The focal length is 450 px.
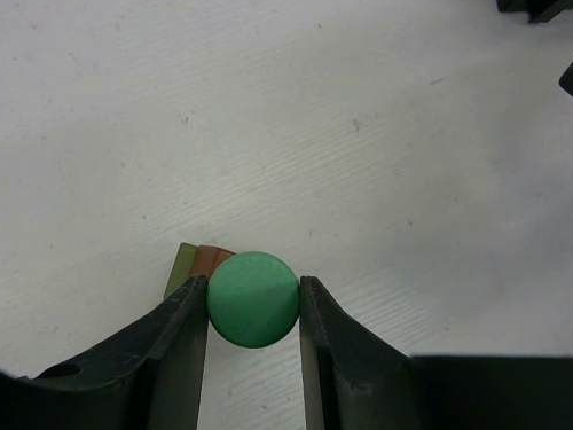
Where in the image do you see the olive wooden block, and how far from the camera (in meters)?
[179, 270], 0.230 meters

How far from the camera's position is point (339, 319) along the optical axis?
103mm

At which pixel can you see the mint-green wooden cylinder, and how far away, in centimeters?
[254,299], 13.6 centimeters

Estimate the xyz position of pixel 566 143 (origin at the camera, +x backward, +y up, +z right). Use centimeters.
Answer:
(-30.8, 4.8, 19.0)

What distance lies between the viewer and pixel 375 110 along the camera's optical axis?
280mm

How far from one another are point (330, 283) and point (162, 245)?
97 mm

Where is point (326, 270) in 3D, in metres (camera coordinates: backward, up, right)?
(-0.258, -0.032, 0.023)

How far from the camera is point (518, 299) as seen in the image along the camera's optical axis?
0.280 metres

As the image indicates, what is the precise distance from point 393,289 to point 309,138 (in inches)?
4.03

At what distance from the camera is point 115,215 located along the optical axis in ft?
0.783

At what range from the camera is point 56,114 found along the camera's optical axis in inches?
9.49

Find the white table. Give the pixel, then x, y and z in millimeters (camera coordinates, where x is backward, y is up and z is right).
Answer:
[359, 130], at (-276, 51, 44)

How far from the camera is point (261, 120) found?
0.866 feet

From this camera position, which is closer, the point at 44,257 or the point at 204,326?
the point at 204,326

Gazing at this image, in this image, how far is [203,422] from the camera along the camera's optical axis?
231 millimetres

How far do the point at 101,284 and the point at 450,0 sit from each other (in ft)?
0.933

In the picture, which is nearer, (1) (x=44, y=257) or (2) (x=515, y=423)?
(2) (x=515, y=423)

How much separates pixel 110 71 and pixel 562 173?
0.293m

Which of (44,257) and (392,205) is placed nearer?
(44,257)

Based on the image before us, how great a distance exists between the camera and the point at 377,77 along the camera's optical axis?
0.284m

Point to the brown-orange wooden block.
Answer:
(211, 260)
